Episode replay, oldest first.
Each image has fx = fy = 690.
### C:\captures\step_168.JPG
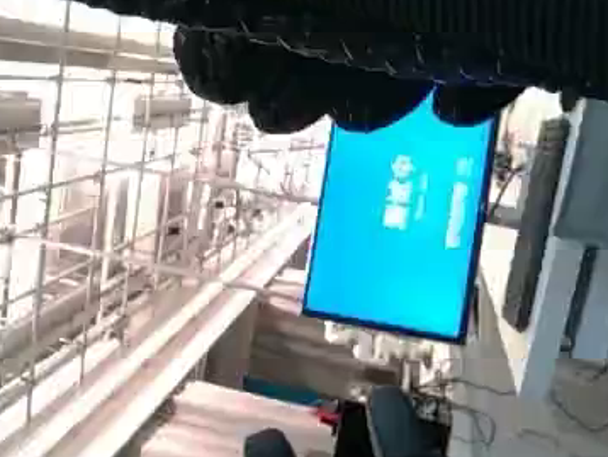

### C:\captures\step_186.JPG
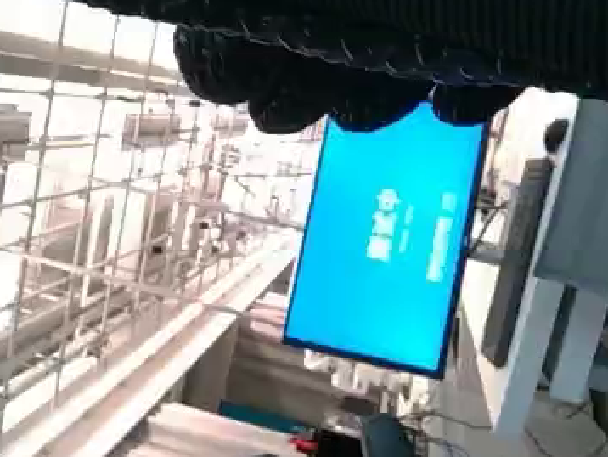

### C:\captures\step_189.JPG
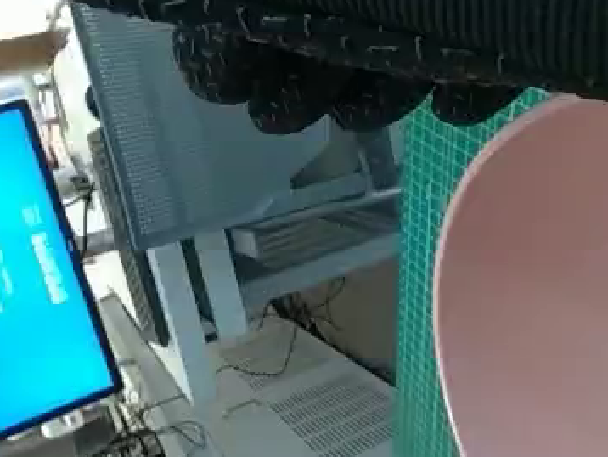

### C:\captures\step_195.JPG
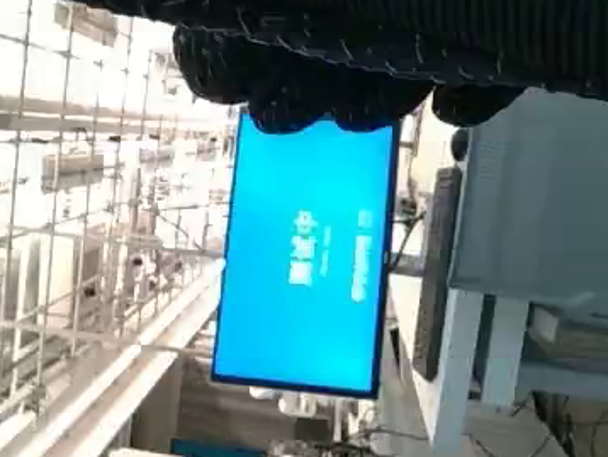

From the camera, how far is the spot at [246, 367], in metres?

1.38

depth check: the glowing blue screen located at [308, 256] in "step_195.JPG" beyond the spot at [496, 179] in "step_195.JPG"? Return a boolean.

true

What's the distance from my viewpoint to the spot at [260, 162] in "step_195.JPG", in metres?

1.42

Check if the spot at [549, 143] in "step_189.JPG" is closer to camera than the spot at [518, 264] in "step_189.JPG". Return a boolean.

true

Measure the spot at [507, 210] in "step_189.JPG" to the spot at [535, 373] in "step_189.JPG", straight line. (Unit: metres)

0.06

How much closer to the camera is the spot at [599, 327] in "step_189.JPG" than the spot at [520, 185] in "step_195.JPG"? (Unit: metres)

0.79

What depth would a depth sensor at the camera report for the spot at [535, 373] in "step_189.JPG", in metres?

0.22

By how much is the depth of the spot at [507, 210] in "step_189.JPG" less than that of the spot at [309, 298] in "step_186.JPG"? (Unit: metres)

1.24

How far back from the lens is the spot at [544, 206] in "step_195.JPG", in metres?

1.01

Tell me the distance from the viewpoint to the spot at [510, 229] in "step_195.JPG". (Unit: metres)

1.01

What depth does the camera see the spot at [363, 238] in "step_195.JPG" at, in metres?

1.40

